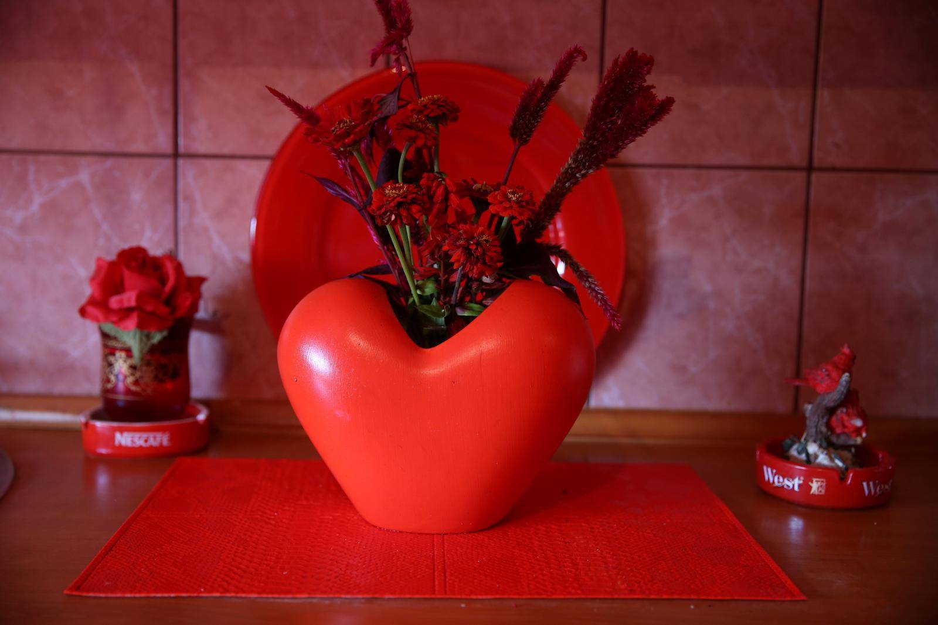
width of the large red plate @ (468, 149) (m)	0.298
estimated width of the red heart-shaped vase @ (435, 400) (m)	0.189
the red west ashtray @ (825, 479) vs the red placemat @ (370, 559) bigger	red placemat
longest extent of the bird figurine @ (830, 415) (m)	0.087
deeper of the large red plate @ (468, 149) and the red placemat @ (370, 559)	large red plate
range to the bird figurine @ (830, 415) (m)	0.808
